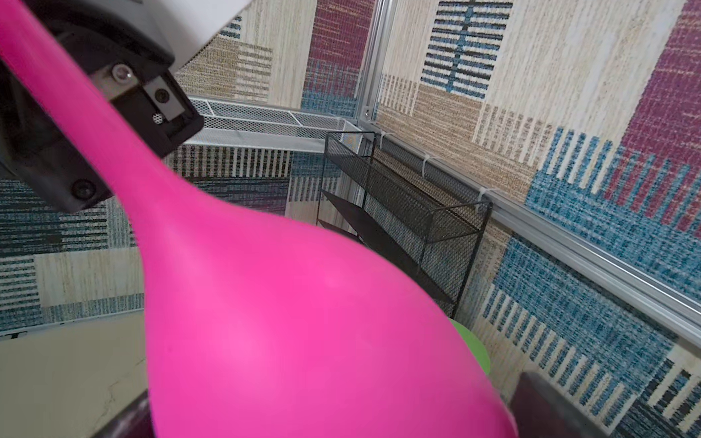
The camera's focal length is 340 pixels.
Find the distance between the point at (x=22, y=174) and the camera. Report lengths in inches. around 4.6 in
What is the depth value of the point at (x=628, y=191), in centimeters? around 39.5 cm
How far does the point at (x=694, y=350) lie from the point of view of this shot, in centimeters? around 36.5 cm
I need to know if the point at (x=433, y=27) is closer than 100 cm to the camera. yep
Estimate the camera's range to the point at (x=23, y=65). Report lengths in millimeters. around 55 mm
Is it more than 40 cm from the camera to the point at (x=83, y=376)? yep
